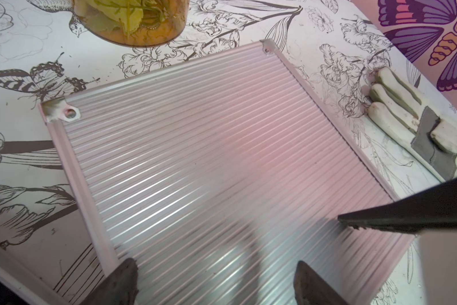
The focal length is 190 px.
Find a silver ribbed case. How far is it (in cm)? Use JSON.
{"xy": [216, 171], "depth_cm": 12.8}
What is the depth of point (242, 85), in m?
0.17
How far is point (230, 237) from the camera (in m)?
0.11
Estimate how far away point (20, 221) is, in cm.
14.0
